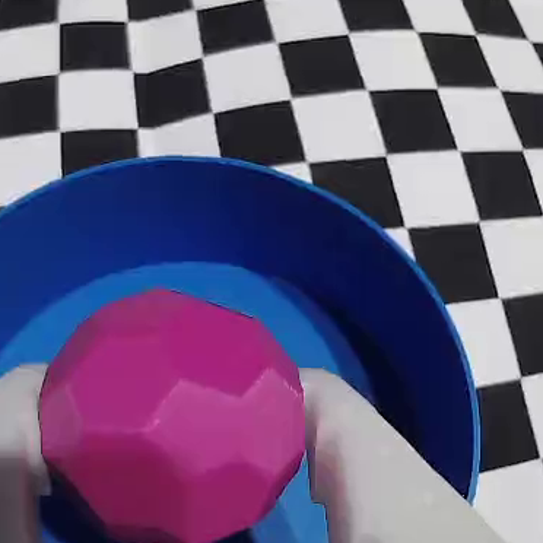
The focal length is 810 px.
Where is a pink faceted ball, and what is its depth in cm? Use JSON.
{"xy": [174, 415], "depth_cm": 9.9}
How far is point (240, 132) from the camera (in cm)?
19.9
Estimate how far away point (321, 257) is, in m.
0.158
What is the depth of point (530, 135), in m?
0.201
